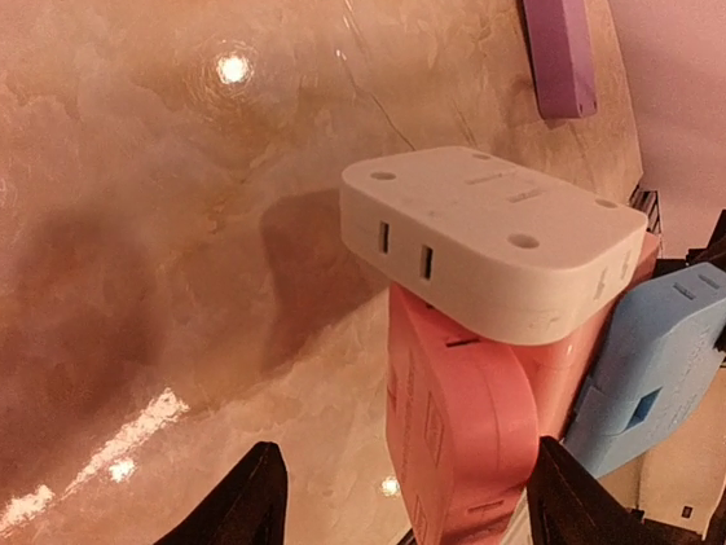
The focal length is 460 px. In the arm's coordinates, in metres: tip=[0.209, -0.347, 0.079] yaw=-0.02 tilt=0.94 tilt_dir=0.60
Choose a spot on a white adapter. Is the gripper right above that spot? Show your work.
White adapter: pixel (514, 250)
Spot straight below the gripper: (404, 461)
Offset right in the picture: about -0.001 m
Offset up in the picture: about 0.047 m
Picture right, in the arm's axes = (cos(yaw), sin(yaw)) = (cos(-0.02), sin(-0.02)) = (1.000, -0.020)
Picture up, in the arm's axes = (-sin(yaw), cos(yaw)) = (0.020, 1.000)
Move = offset right * picture right + offset up * picture up = -0.001 * (1.000, -0.020) + 0.047 * (0.020, 1.000) = (0.000, 0.047) m
New position = tip + move = (0.209, -0.347) + (0.000, 0.047) = (0.209, -0.300) m
Length of the move = sqrt(0.000^2 + 0.047^2) = 0.047 m
Lined up (within 0.02 m)? 0.047 >= 0.02, so no
